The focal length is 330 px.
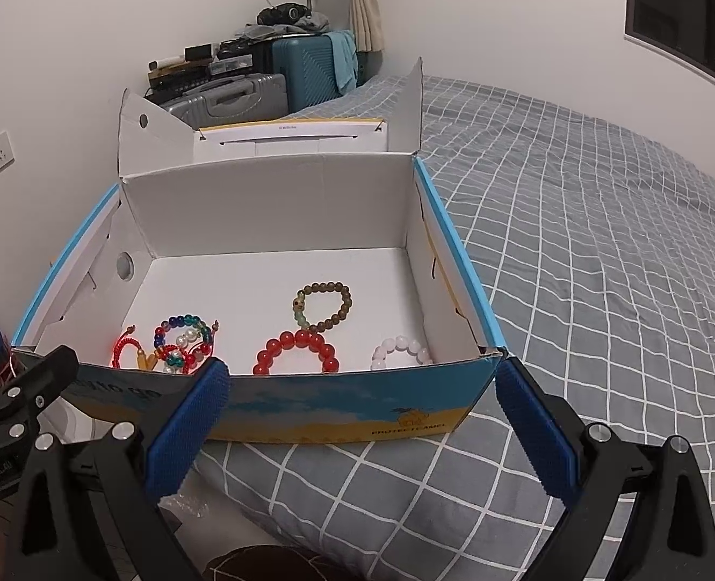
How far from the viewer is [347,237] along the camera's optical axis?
1.231 feet

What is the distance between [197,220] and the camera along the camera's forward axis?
13.51 inches

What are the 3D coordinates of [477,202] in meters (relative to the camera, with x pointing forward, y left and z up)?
(0.484, -0.189, 0.137)

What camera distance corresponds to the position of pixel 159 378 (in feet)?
0.479

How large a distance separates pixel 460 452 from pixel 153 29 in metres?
1.188

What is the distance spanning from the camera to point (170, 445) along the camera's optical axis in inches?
2.64

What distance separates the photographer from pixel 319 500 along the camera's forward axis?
0.688 feet

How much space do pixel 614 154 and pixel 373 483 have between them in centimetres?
105.8

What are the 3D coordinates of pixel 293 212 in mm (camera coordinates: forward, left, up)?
(347, 69, 83)

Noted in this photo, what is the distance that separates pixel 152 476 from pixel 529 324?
336 mm

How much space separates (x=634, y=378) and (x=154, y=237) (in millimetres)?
571

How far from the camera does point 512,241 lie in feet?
1.336

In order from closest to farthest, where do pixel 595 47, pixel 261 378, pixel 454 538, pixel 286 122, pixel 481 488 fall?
pixel 261 378 < pixel 454 538 < pixel 481 488 < pixel 286 122 < pixel 595 47

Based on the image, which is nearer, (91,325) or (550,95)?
(91,325)

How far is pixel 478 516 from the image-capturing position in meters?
0.180

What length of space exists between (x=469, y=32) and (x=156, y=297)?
4.256 feet

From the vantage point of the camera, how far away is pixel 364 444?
23.1cm

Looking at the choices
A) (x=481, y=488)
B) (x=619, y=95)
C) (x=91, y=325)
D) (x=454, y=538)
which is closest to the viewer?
(x=454, y=538)

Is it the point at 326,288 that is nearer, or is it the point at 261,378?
the point at 261,378

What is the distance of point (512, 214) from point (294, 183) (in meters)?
0.334

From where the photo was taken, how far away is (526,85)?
928 mm

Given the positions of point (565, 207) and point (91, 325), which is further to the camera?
point (565, 207)

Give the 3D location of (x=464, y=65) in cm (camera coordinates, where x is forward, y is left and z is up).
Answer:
(100.5, -40.6, 85.4)
